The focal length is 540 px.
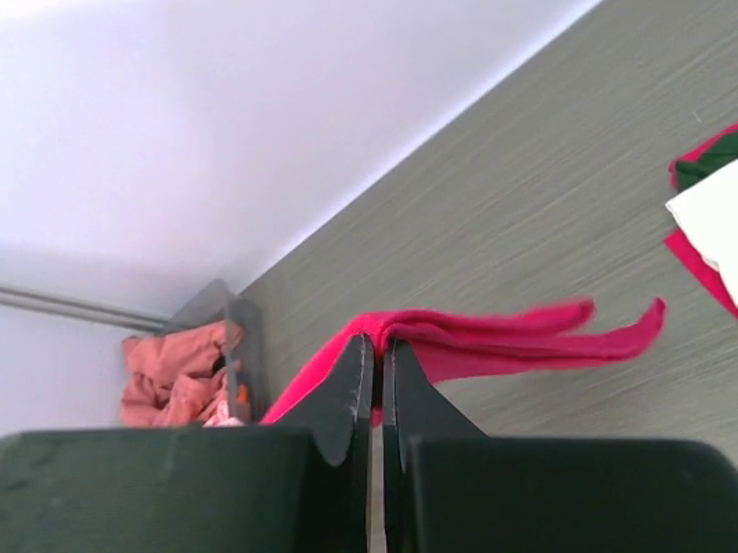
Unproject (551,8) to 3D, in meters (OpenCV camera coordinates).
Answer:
(0.213, -0.313, 0.619)

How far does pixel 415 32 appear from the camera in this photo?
0.624m

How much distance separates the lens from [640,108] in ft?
1.756

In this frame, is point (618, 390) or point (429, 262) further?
point (429, 262)

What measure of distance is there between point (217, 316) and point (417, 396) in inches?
38.25

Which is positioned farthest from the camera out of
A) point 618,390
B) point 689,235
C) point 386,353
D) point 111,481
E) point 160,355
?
point 160,355

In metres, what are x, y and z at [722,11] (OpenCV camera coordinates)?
(0.338, -0.254, 0.499)

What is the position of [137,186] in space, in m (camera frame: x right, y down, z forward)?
(-0.329, -0.127, 0.779)

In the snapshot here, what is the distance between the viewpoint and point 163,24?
22.73 inches

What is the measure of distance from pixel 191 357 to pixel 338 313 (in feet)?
1.141

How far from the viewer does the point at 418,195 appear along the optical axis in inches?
29.29

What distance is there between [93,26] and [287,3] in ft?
0.667

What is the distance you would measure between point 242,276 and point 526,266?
0.594 meters

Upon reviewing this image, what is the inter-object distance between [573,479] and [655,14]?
657 millimetres

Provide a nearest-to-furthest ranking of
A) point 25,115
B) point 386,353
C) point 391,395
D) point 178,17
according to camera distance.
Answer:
point 391,395
point 386,353
point 178,17
point 25,115

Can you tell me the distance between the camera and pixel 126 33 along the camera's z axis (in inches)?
22.87

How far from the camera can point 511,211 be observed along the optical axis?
0.624 meters

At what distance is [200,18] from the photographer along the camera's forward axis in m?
0.578

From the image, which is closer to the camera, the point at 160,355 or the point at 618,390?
the point at 618,390

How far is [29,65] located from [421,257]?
0.497m

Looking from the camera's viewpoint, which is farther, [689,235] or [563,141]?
[563,141]

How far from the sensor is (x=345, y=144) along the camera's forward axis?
0.762m

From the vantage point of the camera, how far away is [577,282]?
0.541m
